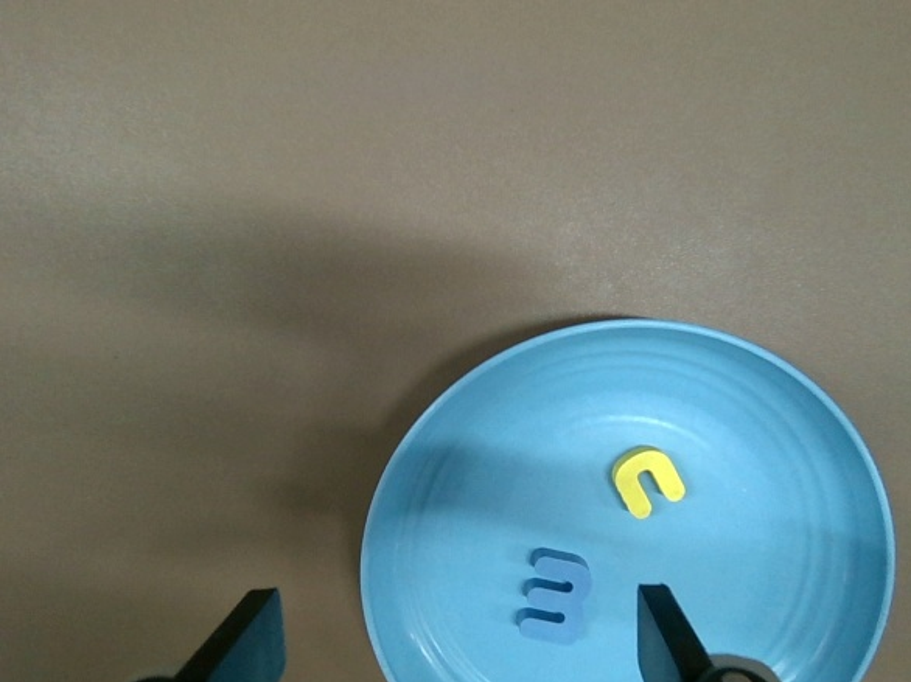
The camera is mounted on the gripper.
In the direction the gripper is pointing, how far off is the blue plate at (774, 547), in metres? 0.070 metres forward.
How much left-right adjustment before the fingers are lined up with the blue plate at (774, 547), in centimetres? Something like 12.0 centimetres to the right.
